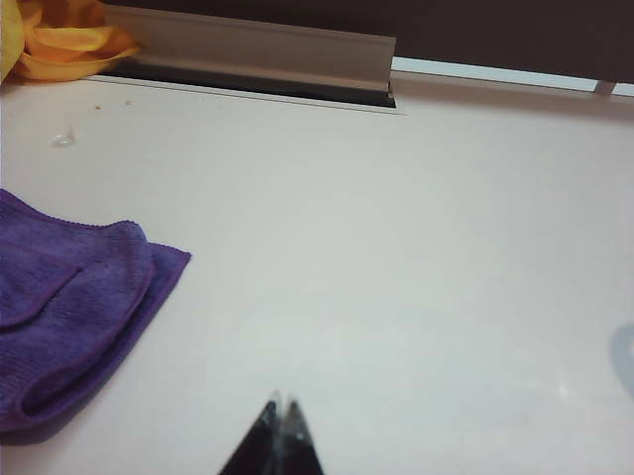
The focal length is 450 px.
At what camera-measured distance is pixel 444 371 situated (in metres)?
0.246

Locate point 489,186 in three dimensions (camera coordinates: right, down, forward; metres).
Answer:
(0.150, -0.048, 0.411)

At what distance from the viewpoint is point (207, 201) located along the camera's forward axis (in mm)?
349

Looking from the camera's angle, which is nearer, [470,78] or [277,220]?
[277,220]

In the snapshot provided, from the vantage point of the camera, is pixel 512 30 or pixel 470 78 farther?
pixel 470 78

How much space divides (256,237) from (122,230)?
86mm

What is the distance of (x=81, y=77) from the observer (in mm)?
504

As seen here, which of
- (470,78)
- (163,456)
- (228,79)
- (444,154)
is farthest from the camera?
(470,78)

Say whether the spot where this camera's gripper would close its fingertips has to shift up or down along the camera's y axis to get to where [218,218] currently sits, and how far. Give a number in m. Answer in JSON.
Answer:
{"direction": "up", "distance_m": 0.053}

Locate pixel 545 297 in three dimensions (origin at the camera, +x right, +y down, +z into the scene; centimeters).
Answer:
(14.7, 3.9, 30.1)

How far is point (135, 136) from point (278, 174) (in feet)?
0.470

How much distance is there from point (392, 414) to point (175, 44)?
0.529 m

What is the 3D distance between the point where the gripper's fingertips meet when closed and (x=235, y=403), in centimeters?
13.5

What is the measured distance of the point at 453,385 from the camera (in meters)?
0.240

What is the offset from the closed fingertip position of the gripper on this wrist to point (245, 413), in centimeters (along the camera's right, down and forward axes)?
(-2.9, 4.6, 12.1)

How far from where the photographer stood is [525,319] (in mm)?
284

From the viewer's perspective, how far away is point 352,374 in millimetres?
239

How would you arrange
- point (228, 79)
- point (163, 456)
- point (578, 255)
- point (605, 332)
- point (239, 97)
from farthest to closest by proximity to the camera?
point (228, 79) → point (239, 97) → point (578, 255) → point (605, 332) → point (163, 456)

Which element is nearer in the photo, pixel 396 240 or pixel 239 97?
pixel 396 240

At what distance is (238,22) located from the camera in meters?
0.557

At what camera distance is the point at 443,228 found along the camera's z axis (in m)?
0.352

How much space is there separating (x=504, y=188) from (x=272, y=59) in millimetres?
341

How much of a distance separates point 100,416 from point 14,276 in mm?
97

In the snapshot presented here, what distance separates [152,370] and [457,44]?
0.557 metres

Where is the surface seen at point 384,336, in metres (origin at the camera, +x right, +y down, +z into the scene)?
(0.034, 0.057, 0.261)

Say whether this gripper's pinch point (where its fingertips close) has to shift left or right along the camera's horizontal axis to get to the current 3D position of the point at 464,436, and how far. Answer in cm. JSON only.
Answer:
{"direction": "right", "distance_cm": 7.6}

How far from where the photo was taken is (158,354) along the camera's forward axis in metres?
0.236
